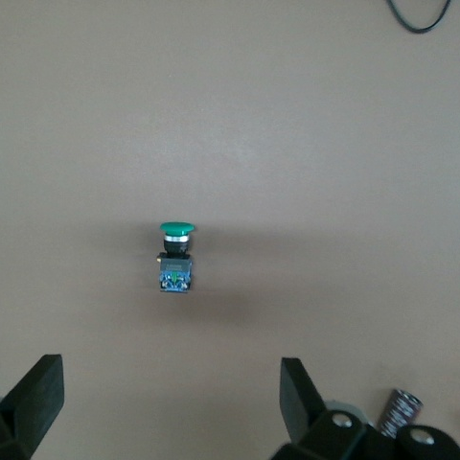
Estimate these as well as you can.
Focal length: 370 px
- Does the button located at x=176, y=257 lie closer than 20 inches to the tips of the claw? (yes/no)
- Yes.
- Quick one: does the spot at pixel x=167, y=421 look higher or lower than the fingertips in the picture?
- Lower.
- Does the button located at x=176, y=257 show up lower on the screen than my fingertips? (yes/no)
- No.
